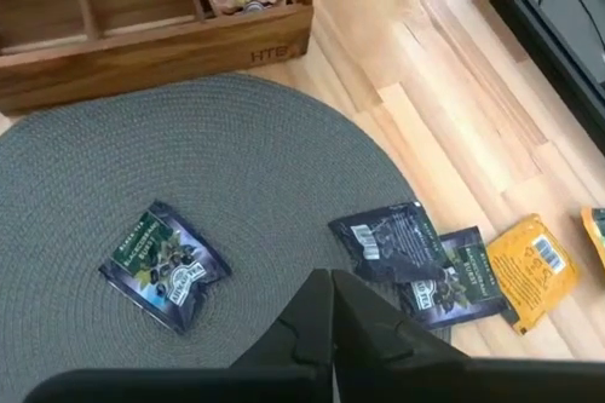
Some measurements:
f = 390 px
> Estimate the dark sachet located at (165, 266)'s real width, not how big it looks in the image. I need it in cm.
It measures about 6.9 centimeters.
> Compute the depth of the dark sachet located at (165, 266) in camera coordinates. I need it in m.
Somewhere near 0.261 meters.
